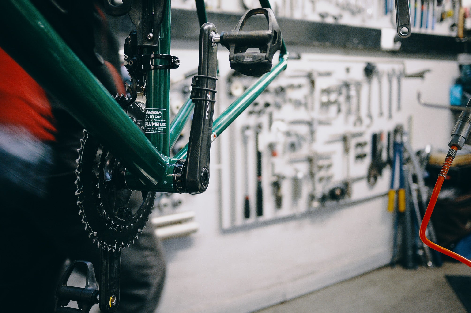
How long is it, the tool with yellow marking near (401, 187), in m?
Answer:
0.64
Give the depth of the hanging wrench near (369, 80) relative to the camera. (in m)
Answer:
1.81
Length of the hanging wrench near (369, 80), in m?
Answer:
0.27
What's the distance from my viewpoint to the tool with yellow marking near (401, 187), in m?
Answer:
1.91
